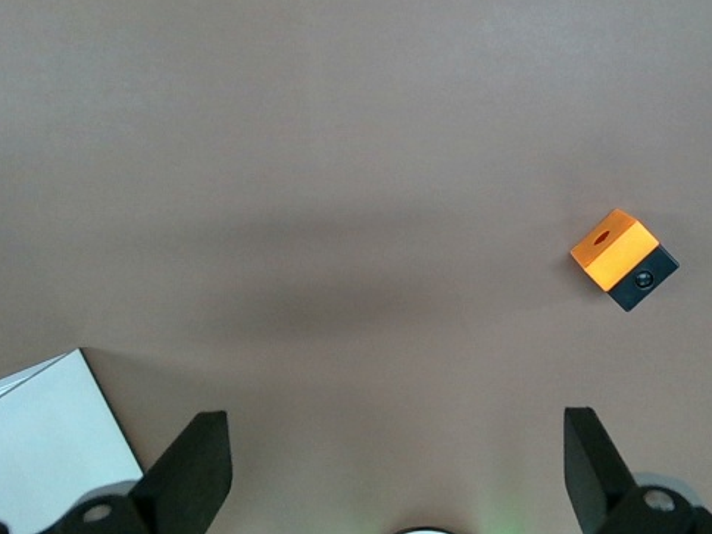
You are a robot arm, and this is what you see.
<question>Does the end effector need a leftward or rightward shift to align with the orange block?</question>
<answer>Right</answer>
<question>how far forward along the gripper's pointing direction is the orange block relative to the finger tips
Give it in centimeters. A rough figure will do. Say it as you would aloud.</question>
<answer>Thirty-nine centimetres</answer>
